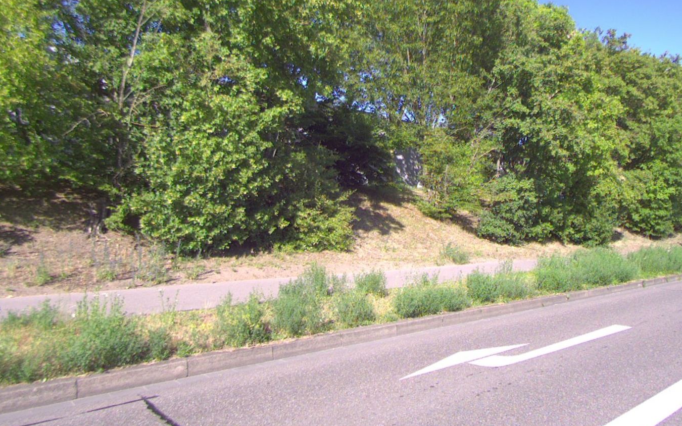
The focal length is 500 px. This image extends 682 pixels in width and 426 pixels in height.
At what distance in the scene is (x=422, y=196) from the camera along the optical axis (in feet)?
68.3

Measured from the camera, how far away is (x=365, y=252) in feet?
44.5

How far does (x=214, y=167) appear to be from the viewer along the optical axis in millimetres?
9750

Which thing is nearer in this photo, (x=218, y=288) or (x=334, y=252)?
(x=218, y=288)

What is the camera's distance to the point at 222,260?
1073 cm

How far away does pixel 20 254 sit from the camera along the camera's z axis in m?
8.97

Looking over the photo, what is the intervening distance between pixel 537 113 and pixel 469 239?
5275 mm

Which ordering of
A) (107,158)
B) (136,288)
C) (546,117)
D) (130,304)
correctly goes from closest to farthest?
(130,304), (136,288), (107,158), (546,117)

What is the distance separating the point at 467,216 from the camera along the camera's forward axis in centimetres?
1949

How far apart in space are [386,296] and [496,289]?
191cm

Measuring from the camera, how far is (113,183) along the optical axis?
35.3 ft

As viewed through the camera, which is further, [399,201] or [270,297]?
[399,201]

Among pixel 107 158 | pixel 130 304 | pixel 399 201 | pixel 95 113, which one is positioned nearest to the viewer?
pixel 130 304

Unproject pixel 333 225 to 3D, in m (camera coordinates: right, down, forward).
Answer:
(-0.20, 0.31, 13.26)

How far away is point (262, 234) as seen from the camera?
12322 mm

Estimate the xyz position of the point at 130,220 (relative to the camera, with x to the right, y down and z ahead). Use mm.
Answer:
(-4724, 165, 11277)

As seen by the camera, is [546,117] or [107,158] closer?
[107,158]

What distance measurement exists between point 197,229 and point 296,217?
2.73 metres

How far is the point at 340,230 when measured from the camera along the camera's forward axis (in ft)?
41.4

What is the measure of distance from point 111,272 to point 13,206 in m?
3.29

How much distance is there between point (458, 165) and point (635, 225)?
52.7 feet

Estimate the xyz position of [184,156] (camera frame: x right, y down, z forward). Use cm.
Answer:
(-302, -105, 970)

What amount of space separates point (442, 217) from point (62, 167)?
12.9 metres
